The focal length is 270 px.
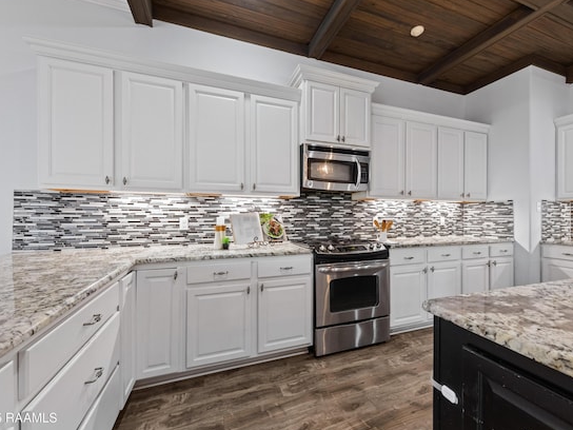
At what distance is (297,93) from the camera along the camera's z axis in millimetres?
2654

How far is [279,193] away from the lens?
8.59 ft

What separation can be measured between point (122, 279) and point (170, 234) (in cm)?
87

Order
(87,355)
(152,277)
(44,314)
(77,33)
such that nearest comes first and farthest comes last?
(44,314) → (87,355) → (152,277) → (77,33)

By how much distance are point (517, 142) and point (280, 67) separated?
3.01 m

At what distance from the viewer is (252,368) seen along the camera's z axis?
2.23 metres

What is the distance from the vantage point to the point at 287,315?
229 centimetres

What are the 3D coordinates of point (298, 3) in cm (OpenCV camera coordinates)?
(12, -190, 244)

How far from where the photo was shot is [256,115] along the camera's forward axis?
99.5 inches

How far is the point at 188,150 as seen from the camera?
2.35 metres

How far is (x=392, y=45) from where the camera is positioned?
3032mm

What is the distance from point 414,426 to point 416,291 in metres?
1.43

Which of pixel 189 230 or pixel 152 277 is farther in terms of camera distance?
pixel 189 230

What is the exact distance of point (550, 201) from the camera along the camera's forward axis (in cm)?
323

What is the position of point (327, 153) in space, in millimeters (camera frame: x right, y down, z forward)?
(411, -616, 2705)

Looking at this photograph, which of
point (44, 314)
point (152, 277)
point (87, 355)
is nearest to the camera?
point (44, 314)

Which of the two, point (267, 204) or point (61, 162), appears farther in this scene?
point (267, 204)

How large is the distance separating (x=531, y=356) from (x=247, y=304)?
1.86 meters

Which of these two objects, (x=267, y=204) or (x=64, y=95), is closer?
(x=64, y=95)

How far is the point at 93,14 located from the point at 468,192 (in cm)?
440

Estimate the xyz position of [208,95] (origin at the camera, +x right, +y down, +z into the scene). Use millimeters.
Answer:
(-670, -1033, 2390)

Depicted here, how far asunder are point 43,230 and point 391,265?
9.87 ft

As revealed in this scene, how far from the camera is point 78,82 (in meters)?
2.08
